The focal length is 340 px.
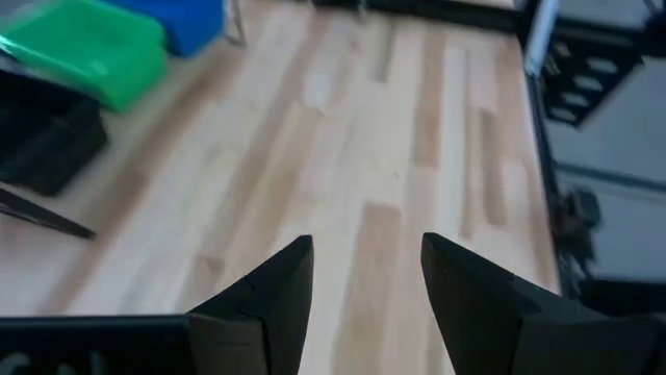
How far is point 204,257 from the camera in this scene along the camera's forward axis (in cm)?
37.0

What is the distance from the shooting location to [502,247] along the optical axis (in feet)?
1.318

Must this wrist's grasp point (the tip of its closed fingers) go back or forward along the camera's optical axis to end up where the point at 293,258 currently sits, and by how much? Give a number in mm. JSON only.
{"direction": "back", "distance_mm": 25}

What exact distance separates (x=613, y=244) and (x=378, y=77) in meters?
1.500

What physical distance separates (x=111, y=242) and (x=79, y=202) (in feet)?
0.178

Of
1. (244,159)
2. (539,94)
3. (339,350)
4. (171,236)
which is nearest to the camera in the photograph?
(339,350)

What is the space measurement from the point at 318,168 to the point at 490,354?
1.279 ft

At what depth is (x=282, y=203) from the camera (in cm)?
41.5

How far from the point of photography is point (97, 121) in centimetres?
35.1

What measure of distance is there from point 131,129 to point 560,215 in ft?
1.733

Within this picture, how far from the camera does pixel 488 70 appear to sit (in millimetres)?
594

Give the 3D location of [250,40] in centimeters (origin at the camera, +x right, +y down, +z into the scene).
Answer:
(-15.4, -26.9, 59.9)

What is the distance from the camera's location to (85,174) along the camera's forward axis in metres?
0.362

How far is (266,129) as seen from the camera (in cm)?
48.1

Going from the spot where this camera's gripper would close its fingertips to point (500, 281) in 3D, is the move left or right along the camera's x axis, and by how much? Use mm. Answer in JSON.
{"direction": "right", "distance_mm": 25}

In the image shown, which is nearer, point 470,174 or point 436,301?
point 436,301

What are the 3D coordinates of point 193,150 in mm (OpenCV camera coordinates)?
(-193, -54, 452)

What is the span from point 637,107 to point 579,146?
60.2 cm

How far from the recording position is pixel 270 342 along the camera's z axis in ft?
0.197

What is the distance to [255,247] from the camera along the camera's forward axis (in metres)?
0.381

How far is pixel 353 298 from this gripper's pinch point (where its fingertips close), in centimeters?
26.5

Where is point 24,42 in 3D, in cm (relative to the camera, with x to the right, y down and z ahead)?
(-38.0, -18.1, 40.7)

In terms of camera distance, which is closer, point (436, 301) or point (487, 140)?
point (436, 301)

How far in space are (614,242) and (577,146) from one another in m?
0.557

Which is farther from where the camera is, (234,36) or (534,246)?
(234,36)

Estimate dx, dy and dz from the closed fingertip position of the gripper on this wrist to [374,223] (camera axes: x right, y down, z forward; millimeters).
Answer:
(36, 20, 299)

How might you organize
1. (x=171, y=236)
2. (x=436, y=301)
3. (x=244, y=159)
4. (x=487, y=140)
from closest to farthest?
(x=436, y=301) < (x=171, y=236) < (x=244, y=159) < (x=487, y=140)
